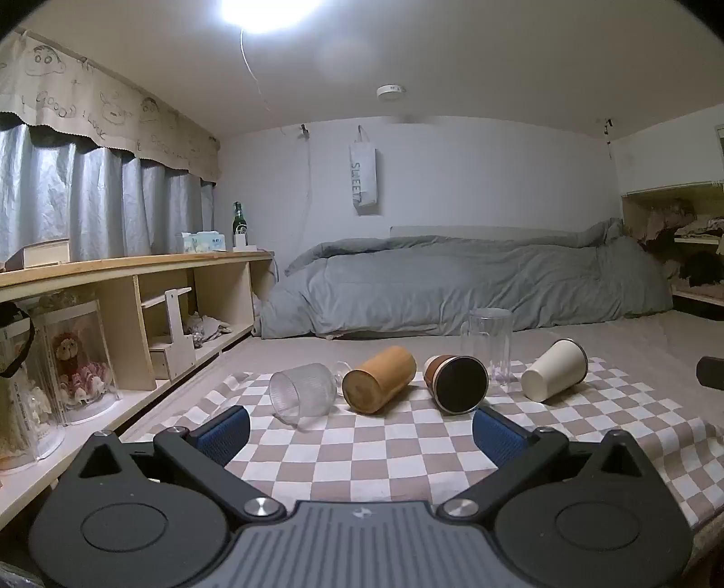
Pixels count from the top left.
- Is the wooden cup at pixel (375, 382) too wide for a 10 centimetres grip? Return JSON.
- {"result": false}
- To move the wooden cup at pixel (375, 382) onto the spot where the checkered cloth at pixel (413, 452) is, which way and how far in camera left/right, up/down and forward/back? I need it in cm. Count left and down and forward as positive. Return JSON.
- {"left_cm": -4.1, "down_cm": 7.0, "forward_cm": -9.1}
